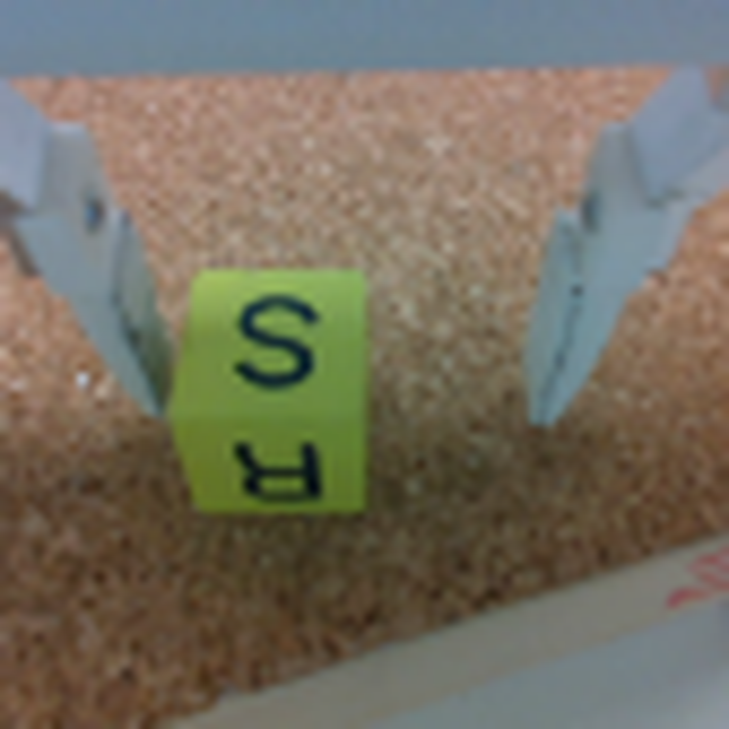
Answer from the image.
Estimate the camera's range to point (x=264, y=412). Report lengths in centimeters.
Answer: Approximately 15.1 cm.
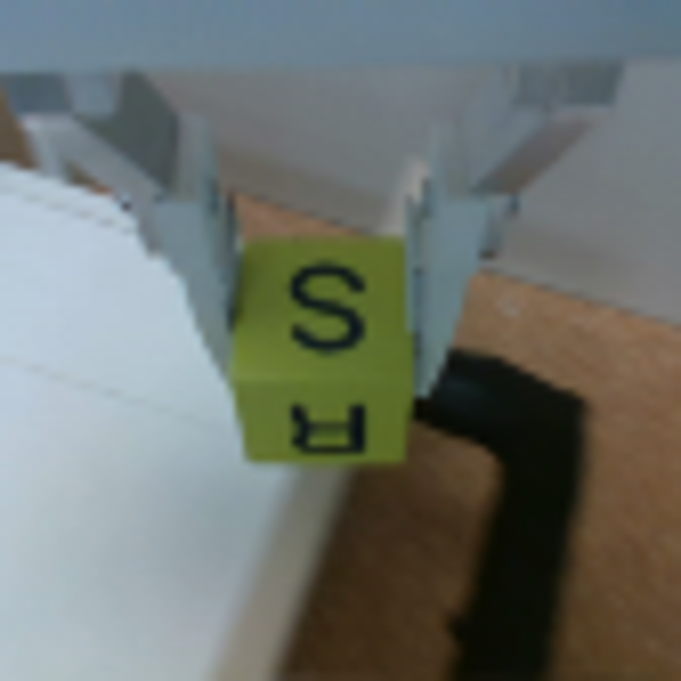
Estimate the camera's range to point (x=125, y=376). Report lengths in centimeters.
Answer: Approximately 30.7 cm.
